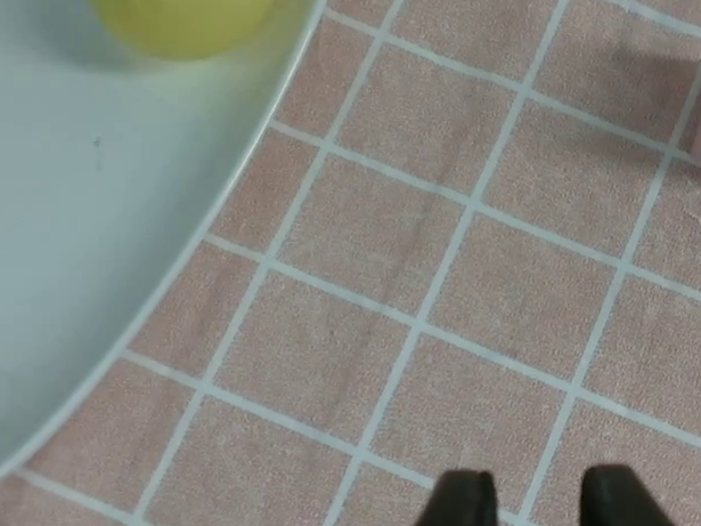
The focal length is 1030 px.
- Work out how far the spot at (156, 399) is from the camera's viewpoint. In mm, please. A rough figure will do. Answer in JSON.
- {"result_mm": 298}
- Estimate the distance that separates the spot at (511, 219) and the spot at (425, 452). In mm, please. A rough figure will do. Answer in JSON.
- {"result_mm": 73}
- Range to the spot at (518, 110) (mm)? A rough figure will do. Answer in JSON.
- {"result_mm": 312}
